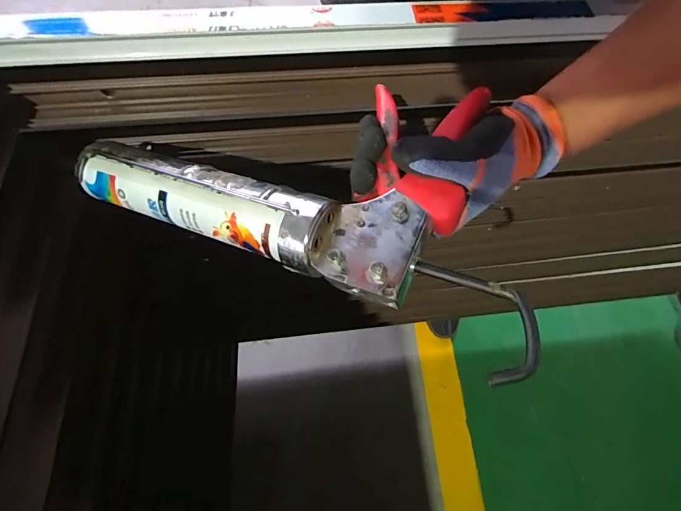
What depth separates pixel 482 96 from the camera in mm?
277

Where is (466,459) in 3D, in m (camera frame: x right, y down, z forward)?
(0.319, 0.512, 0.968)

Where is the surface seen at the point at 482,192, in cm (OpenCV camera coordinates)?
(9.8, -4.3, 26.1)

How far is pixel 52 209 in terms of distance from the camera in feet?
1.318

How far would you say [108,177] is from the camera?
0.345 meters

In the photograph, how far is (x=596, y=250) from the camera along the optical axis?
2.650ft

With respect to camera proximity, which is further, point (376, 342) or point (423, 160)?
point (376, 342)

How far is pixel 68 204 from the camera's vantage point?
41.6 centimetres

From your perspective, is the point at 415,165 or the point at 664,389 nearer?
the point at 415,165

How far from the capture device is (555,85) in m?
0.277

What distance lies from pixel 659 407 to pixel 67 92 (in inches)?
58.67

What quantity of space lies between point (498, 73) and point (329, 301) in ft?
2.017

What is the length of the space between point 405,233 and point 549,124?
4.97 inches

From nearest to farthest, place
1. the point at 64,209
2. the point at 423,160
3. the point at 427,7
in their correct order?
the point at 423,160
the point at 427,7
the point at 64,209

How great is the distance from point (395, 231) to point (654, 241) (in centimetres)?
81.6

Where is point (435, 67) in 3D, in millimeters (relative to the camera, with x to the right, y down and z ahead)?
(88, -170, 353)

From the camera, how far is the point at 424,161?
244 mm

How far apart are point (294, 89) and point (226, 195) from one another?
135 millimetres

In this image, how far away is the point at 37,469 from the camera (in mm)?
360

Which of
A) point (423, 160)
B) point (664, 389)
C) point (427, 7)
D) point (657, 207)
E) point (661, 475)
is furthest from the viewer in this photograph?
point (664, 389)

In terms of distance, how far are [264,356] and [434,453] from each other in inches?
20.36

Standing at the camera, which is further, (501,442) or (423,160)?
(501,442)

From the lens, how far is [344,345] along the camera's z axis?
111.8 cm
